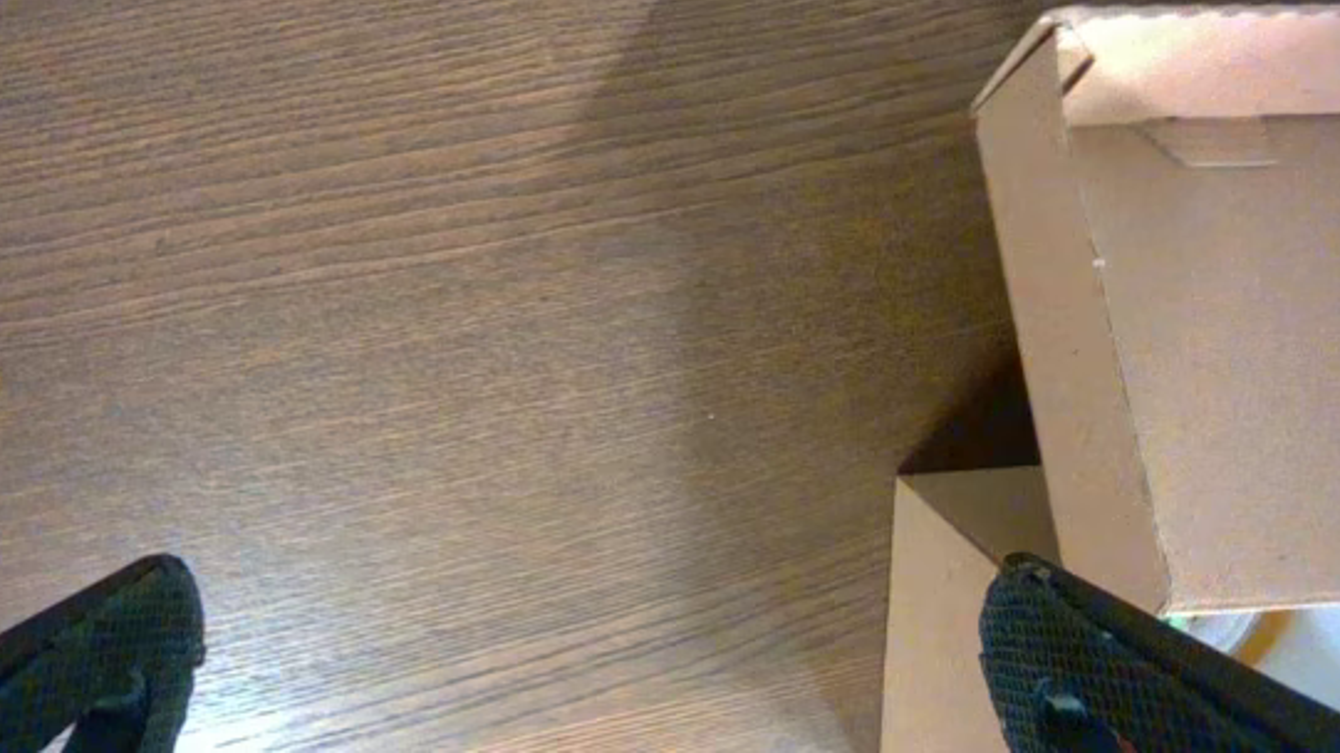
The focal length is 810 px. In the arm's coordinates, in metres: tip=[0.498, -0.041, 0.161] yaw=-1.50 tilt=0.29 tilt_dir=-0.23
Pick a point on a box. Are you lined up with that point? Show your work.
Box: at (1182, 125)
Where the gripper would land: (551, 322)
Gap right in the image ≈ 0.178 m
Gap up in the image ≈ 0.063 m
Image right, in the arm's axes = (cos(yaw), sin(yaw)) = (cos(-1.50), sin(-1.50)) = (0.071, -0.997)
Image up, in the arm's axes = (-sin(yaw), cos(yaw)) = (0.997, 0.071)
Move = gap right · image right + gap up · image up = 0.178 · (0.071, -0.997) + 0.063 · (0.997, 0.071) = (0.075, -0.173) m
Goal = tip + move = (0.498, -0.041) + (0.075, -0.173) = (0.573, -0.214) m
Distance to move = √(0.075² + (-0.173)²) = 0.189 m
Lined up (within 0.02 m)? 0.189 ≥ 0.02, so no
